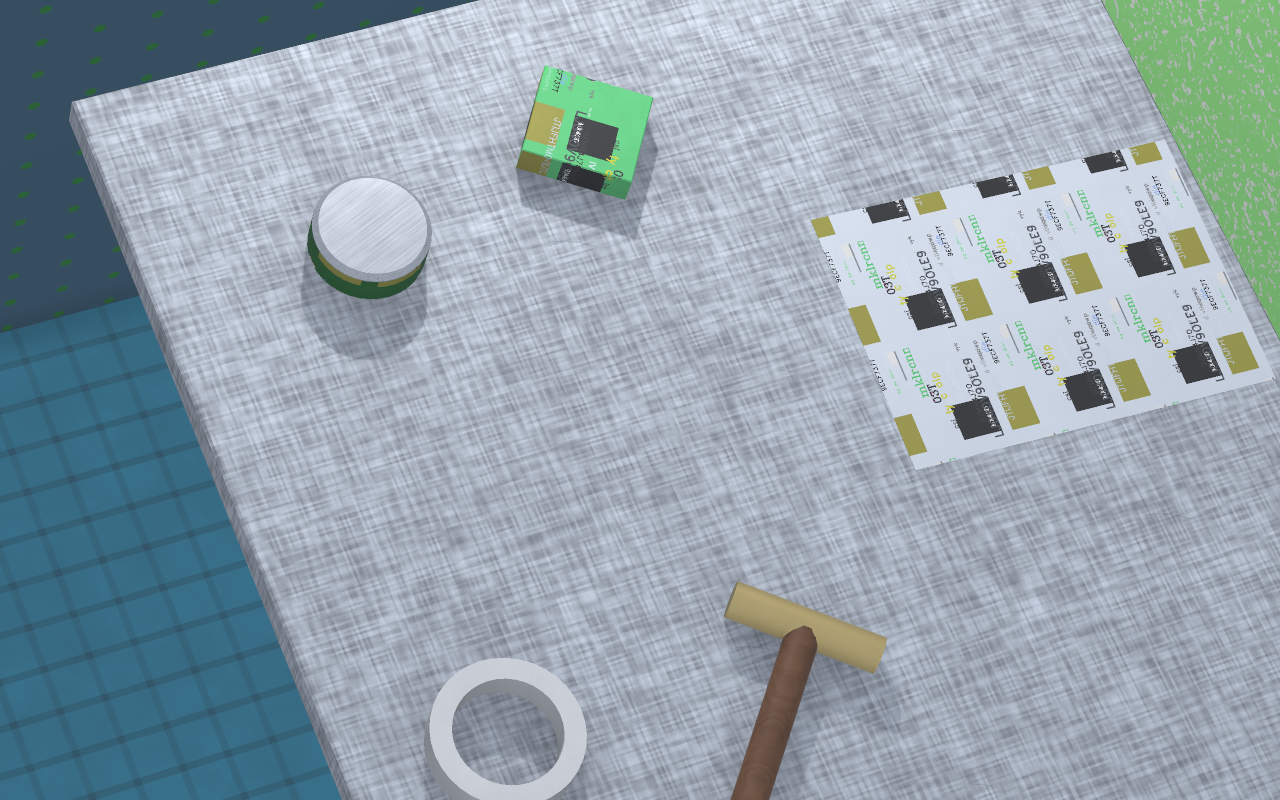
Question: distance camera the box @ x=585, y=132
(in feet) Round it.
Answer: 9 feet

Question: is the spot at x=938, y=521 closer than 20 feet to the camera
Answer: yes

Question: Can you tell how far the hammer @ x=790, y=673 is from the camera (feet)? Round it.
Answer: 8 feet

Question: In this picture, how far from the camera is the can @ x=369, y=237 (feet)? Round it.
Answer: 9 feet

